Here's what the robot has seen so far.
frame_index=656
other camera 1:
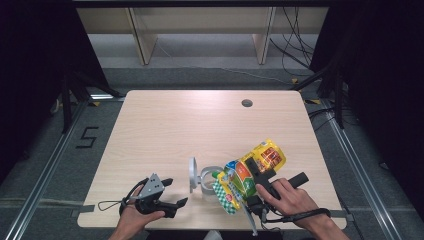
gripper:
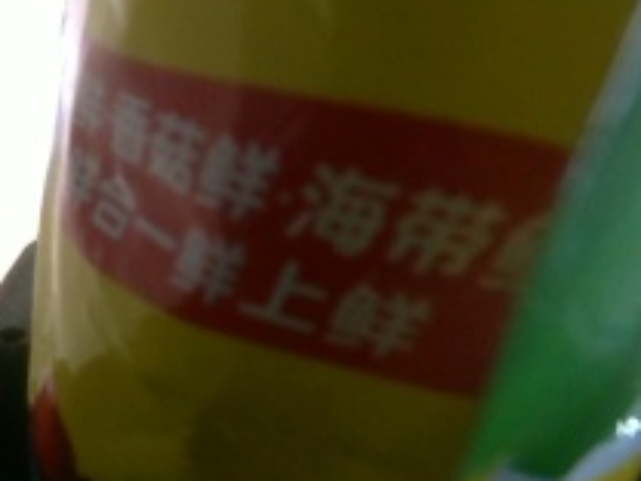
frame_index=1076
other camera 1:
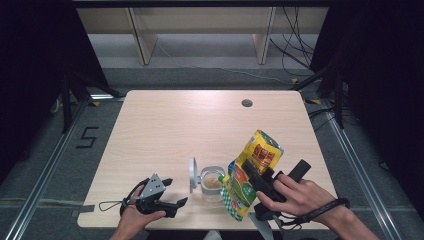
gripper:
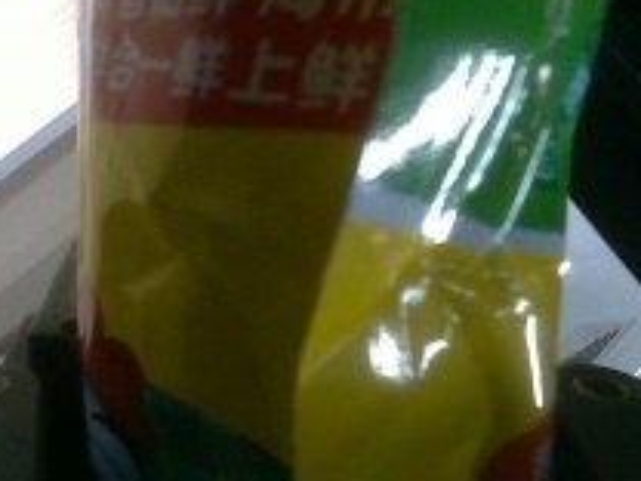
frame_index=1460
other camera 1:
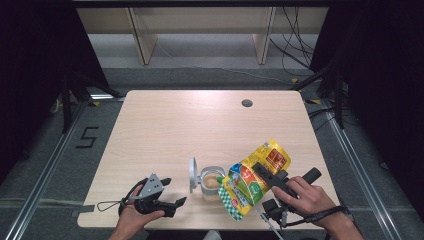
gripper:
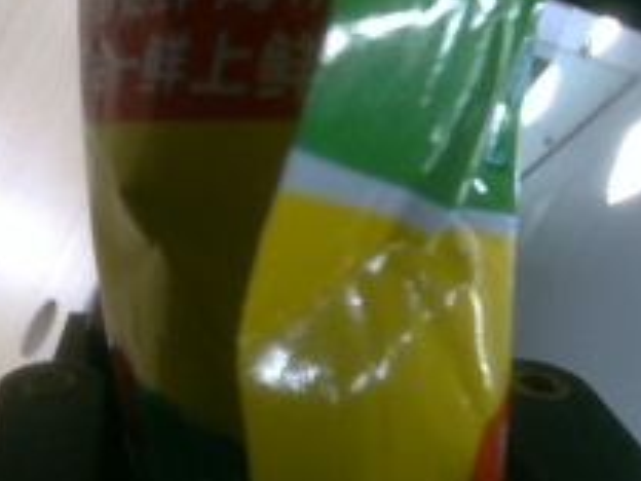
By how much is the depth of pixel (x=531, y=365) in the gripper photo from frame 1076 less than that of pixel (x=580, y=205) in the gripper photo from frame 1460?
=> 272.6 cm
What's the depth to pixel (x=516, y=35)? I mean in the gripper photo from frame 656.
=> about 5.0 cm
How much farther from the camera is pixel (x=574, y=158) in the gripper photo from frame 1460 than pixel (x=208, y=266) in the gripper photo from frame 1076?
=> 276.3 cm
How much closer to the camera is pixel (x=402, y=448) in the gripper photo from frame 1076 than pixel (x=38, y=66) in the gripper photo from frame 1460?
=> 27.8 cm
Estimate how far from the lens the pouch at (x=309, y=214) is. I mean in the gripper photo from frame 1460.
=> about 5.7 cm
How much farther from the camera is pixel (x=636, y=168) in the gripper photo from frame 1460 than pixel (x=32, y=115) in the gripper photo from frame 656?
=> 235.6 cm
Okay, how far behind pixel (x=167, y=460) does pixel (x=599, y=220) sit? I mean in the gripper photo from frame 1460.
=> about 268.6 cm
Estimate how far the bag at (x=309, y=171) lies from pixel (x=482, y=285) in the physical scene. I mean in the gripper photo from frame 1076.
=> about 1.9 cm
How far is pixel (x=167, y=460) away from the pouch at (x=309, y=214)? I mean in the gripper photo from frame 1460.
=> about 2.9 cm
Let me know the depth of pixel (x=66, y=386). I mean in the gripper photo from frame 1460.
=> about 7.3 cm
